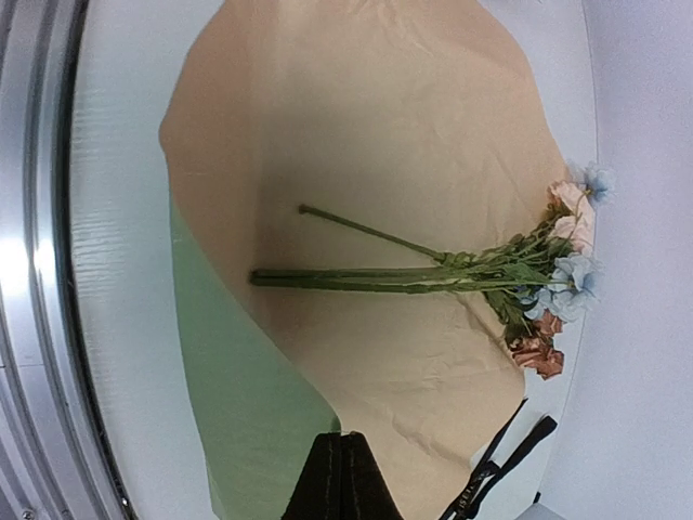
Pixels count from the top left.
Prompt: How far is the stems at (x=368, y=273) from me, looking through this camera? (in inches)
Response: Maybe 11.8 inches.

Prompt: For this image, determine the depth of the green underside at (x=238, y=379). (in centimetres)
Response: Maybe 23.3 centimetres.

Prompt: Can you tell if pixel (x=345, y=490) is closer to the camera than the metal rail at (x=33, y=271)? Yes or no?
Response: yes

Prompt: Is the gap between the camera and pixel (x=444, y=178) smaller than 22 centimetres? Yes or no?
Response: no

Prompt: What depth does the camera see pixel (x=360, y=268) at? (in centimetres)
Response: Around 29.6 centimetres.

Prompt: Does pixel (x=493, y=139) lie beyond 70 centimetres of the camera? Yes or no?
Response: no

